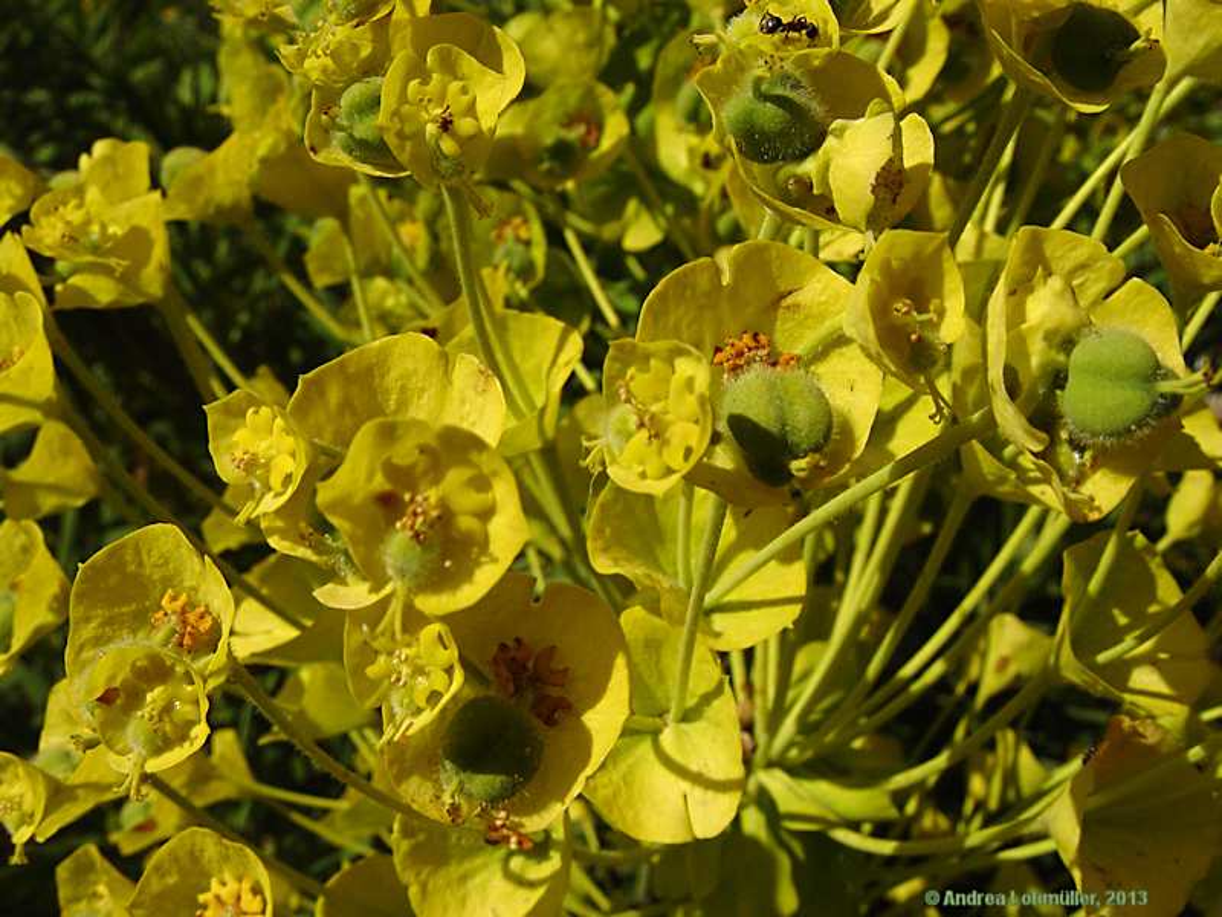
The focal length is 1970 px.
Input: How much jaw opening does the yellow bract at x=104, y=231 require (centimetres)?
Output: roughly 1.0 cm
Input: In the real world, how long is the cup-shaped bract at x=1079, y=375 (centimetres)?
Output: roughly 1.4 cm
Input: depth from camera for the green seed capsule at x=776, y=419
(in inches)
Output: roughly 3.7 in
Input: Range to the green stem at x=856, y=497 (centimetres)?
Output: roughly 9.5 cm
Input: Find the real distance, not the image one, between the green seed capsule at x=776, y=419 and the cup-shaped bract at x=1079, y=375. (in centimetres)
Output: roughly 1.4 cm
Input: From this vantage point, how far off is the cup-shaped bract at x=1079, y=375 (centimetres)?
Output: roughly 9.3 cm
